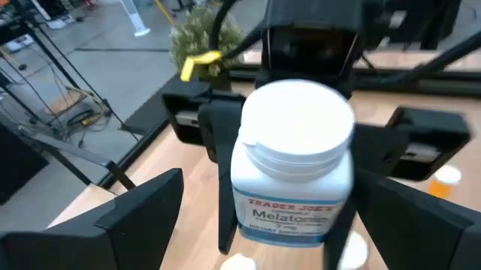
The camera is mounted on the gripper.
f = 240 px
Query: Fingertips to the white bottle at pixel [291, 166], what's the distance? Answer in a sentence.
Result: The Euclidean distance from the gripper fingertips to the white bottle at pixel [291, 166] is 31 mm.
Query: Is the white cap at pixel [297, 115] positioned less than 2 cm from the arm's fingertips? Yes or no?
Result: no
